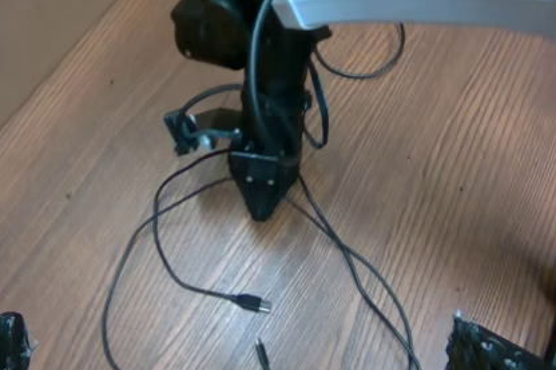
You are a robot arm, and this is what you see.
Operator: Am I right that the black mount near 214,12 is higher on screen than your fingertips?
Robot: Yes
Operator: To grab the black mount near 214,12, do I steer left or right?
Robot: Left
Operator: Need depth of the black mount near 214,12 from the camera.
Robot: 0.318 m
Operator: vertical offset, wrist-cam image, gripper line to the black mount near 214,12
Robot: Up by 0.047 m
